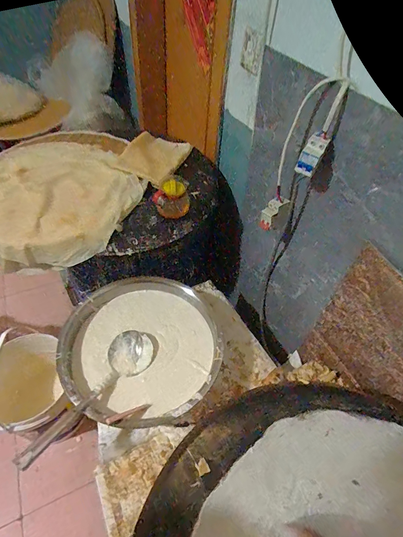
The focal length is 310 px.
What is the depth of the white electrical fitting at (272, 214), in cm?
78.9
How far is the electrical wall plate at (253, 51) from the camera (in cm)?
79.0
